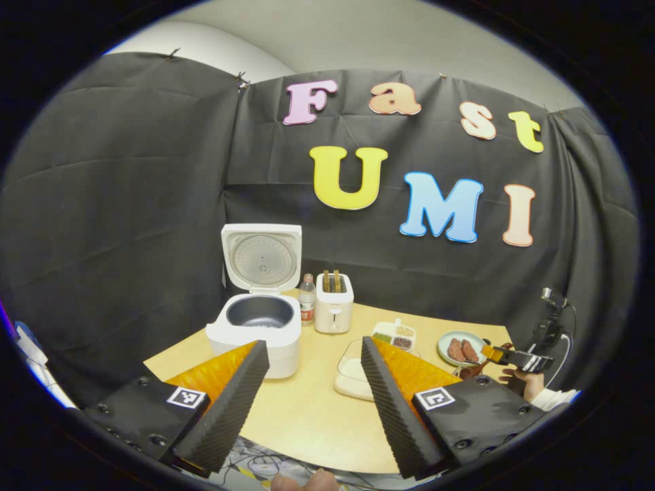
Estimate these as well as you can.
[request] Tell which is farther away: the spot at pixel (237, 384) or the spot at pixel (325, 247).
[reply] the spot at pixel (325, 247)
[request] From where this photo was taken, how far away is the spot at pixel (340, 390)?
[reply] 487 mm
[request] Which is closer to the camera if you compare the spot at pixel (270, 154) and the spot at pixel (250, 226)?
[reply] the spot at pixel (250, 226)
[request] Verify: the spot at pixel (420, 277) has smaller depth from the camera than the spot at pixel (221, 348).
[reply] no
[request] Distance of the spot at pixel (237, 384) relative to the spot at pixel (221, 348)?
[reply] 505 mm
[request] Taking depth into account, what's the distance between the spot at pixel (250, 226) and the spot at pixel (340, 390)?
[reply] 630 mm
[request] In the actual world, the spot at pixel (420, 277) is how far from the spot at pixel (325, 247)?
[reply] 512 mm
